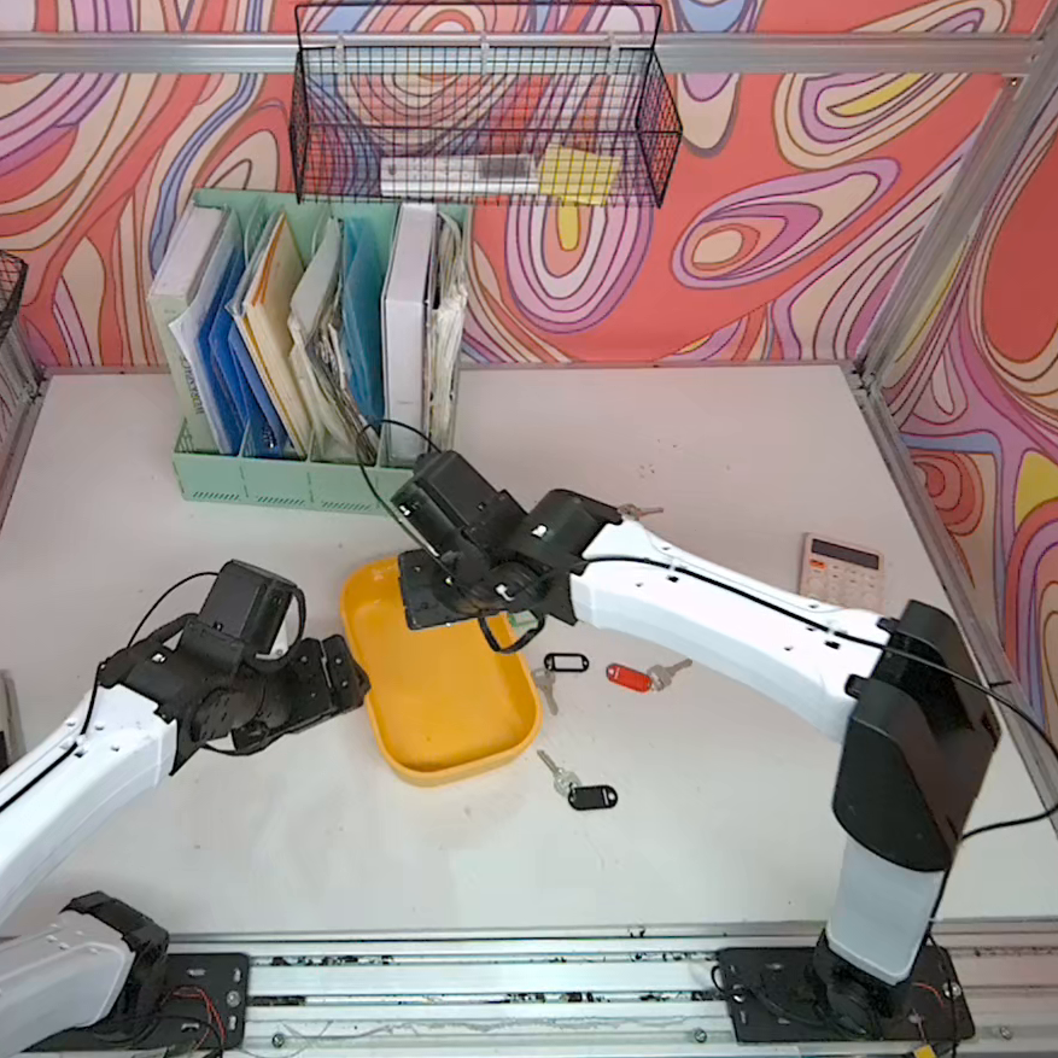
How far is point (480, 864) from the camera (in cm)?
83.0
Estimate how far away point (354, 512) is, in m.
1.068
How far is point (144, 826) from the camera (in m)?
0.855
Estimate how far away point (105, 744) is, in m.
0.535
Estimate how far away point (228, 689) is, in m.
0.624
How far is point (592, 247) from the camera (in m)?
1.131
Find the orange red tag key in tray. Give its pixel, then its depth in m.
(639, 683), 0.929 m
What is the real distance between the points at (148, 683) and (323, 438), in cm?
50.7
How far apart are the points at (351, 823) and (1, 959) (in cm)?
36.8
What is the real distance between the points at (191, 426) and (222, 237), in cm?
22.6
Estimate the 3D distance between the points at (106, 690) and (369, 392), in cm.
55.1
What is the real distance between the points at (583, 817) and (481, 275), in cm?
66.6
